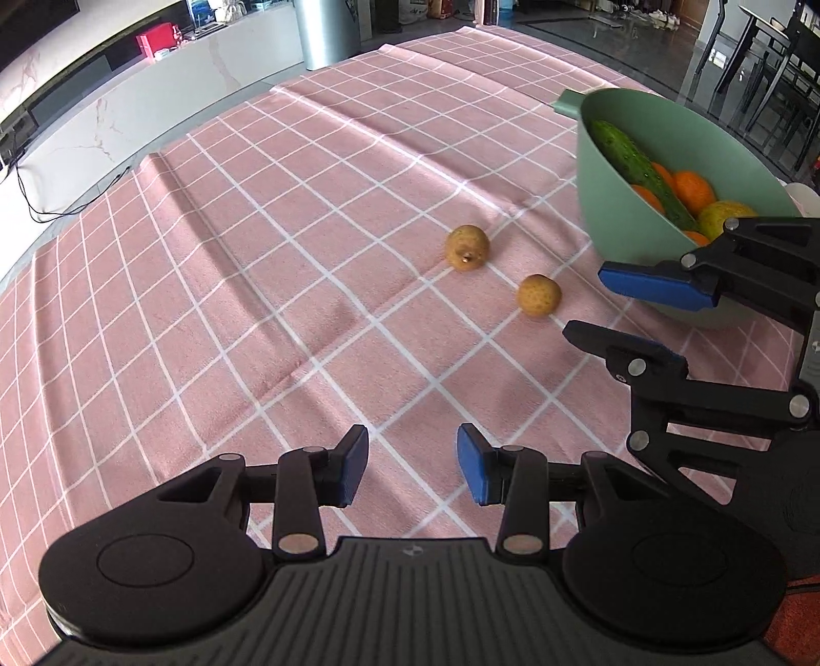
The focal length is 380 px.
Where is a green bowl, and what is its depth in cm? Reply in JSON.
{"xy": [628, 230], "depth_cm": 16.9}
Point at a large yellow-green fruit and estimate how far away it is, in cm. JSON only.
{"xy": [716, 213], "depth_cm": 19.3}
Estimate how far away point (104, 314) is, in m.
0.220
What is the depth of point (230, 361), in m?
0.199
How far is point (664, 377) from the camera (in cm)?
10.8
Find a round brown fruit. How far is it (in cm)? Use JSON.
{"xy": [468, 244], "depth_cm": 20.8}
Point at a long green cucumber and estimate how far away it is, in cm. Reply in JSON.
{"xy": [621, 153], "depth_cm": 19.9}
